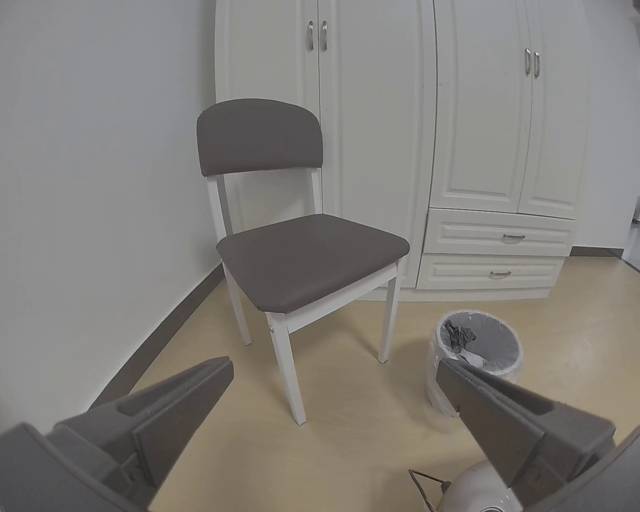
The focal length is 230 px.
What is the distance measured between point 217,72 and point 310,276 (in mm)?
853

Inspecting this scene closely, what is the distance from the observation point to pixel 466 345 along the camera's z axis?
55.3 centimetres

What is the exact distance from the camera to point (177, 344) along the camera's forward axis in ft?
2.58

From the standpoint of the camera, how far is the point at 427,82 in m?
0.58

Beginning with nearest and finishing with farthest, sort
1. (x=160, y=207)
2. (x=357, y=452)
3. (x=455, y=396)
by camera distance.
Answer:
(x=455, y=396), (x=357, y=452), (x=160, y=207)

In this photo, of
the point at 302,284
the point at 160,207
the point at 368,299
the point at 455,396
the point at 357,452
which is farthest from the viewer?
the point at 368,299

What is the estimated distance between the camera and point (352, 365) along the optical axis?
70.9 centimetres

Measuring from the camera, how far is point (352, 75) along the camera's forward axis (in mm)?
615

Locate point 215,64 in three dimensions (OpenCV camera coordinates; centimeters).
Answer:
(-40.1, -71.1, 64.3)

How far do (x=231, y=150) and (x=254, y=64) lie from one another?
41.3cm

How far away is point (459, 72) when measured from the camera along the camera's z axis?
0.54 metres

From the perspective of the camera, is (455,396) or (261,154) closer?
(455,396)

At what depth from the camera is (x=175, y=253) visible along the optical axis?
86.3cm

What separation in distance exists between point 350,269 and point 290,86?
0.67 metres

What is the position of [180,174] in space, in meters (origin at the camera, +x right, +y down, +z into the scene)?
(-0.602, -0.344, 0.848)

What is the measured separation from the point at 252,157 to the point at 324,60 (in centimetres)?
42.8

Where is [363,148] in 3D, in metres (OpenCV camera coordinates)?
(0.147, -0.369, 0.721)

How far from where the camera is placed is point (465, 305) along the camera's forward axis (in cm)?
92.4

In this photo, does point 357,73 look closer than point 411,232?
Yes

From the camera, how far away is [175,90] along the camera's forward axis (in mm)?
716

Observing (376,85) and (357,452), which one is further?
(376,85)

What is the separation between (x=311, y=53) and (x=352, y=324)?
1012mm

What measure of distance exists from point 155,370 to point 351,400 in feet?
2.27
